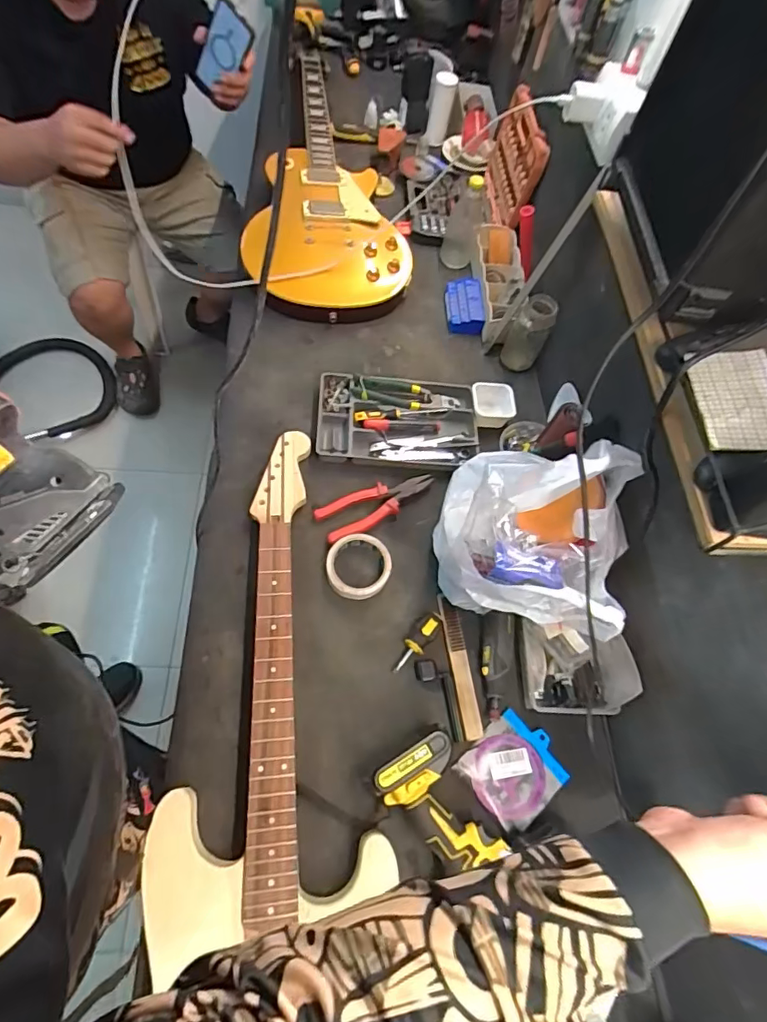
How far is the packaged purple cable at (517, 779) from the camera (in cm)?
65.2
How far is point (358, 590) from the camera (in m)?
0.726
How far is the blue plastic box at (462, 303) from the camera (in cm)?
100.2
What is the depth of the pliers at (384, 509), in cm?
79.3
